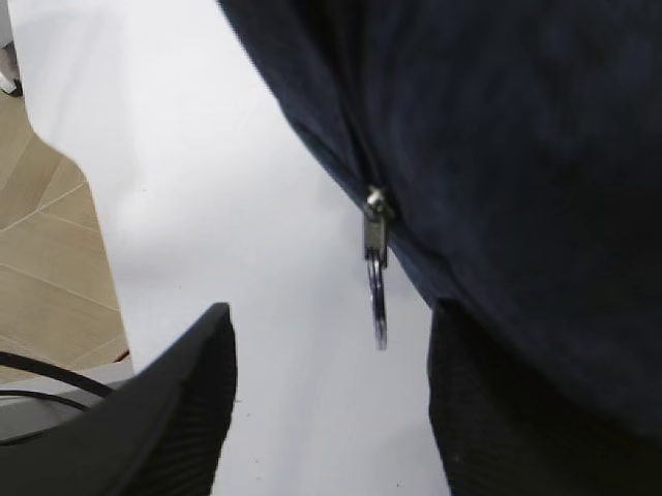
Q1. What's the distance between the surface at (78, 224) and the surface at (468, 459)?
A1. 124.2cm

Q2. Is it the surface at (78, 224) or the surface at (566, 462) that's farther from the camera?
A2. The surface at (78, 224)

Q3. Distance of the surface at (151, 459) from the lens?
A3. 6.6cm

